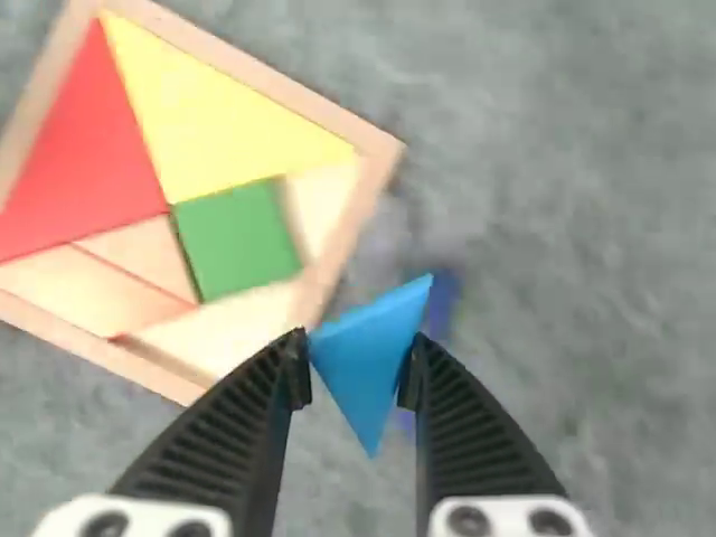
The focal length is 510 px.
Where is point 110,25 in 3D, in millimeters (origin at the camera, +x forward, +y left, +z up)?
(169, 80, 79)

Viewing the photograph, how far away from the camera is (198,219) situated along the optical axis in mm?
175

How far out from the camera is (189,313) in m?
0.187

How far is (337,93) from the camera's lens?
18.7 centimetres

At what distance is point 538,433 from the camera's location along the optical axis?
8.01 inches

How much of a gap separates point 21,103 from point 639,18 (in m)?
0.226

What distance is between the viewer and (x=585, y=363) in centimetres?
20.3

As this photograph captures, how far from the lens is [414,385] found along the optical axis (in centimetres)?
11.4

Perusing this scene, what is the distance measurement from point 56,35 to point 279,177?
0.086 metres

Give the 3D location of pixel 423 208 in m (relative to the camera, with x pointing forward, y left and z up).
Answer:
(0.193, -0.027, 0.020)

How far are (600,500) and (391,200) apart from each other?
0.149m

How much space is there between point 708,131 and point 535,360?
0.114 m

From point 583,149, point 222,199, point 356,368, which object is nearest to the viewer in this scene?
point 356,368

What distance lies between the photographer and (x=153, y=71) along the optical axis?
0.561 ft

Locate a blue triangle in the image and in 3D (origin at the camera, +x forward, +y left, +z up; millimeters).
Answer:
(375, 352), at (121, -6, -22)

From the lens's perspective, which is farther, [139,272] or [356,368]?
[139,272]

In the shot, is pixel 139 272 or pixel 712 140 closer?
pixel 139 272

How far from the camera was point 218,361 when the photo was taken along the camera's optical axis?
18.9 centimetres
